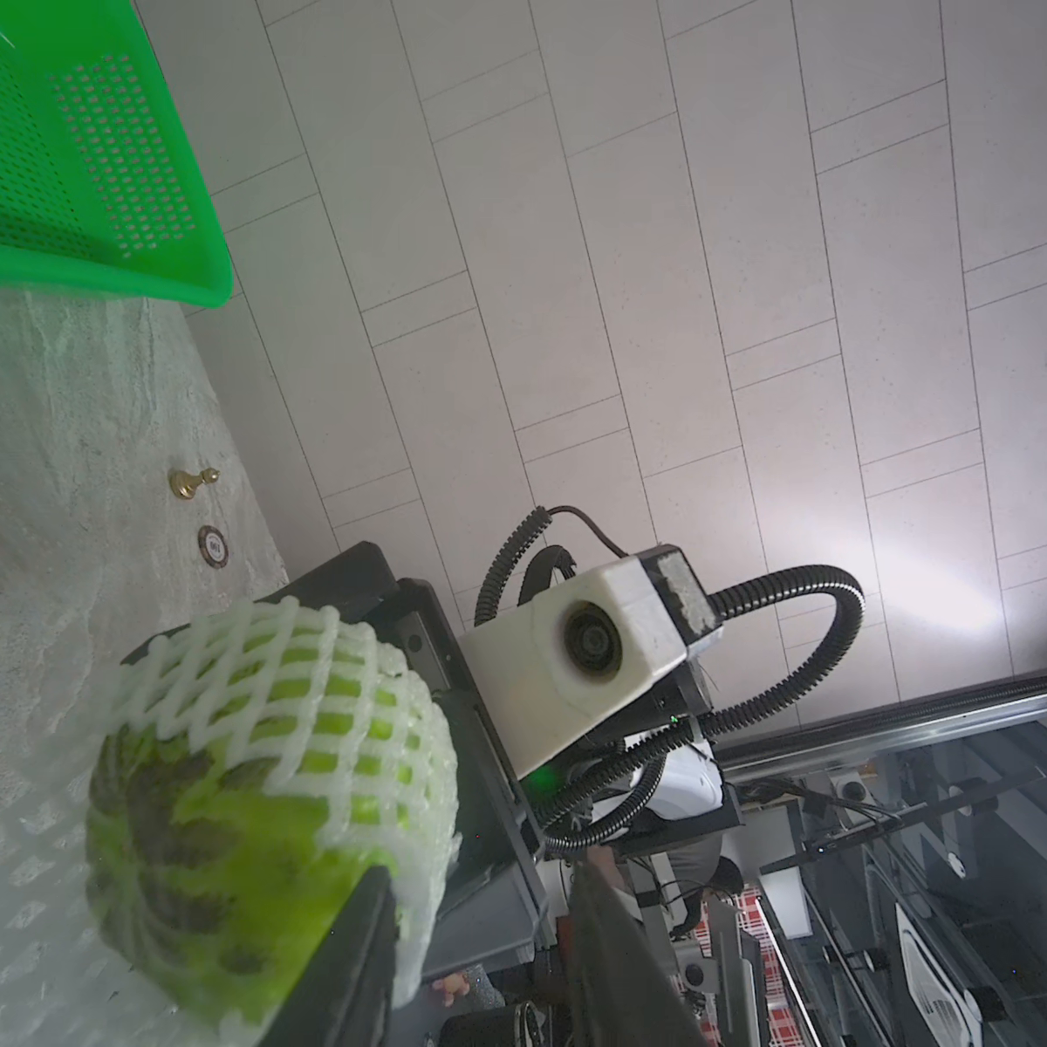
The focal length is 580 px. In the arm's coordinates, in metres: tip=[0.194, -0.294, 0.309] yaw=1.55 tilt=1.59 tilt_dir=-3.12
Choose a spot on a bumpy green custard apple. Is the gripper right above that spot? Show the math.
Bumpy green custard apple: at (199, 844)
Where the gripper would land: (301, 933)
Gap right in the picture ≈ -0.017 m
Gap up in the picture ≈ 0.008 m
Picture right, in the arm's axes = (cos(yaw), sin(yaw)) = (cos(1.55), sin(1.55)) = (0.021, 1.000)
Picture up, in the arm's axes = (-sin(yaw), cos(yaw)) = (-1.000, 0.021)
Move = gap right × picture right + gap up × picture up = -0.017 × (0.021, 1.000) + 0.008 × (-1.000, 0.021) = (-0.008, -0.017) m
New position = tip + move = (0.194, -0.294) + (-0.008, -0.017) = (0.186, -0.311) m
Length of the move = √((-0.008)² + (-0.017)²) = 0.019 m
Lined up (within 0.02 m)? 0.019 < 0.02, so yes
